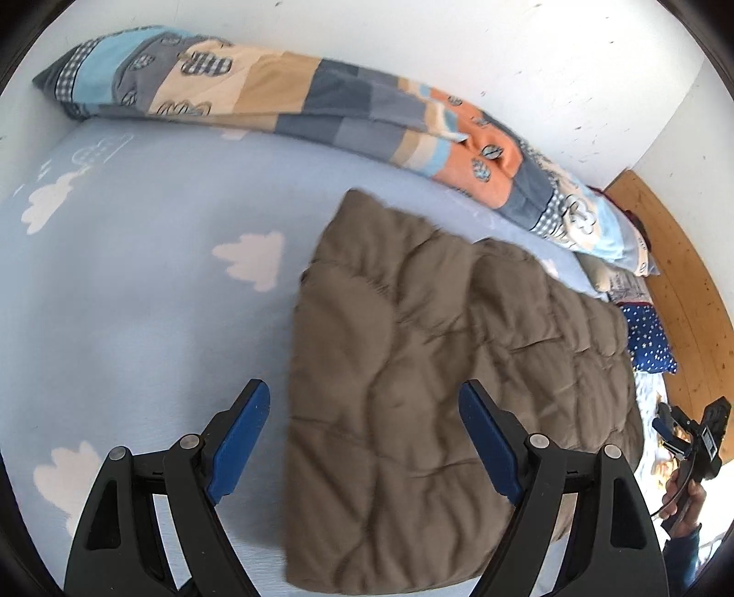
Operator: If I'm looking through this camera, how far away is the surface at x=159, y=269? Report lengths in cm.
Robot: 22.9 centimeters.
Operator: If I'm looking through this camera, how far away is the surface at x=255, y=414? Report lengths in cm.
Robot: 9.2 centimeters.
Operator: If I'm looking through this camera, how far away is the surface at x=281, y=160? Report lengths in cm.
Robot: 38.8 centimeters.
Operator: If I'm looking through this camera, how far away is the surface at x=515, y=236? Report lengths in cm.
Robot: 55.6 centimeters.
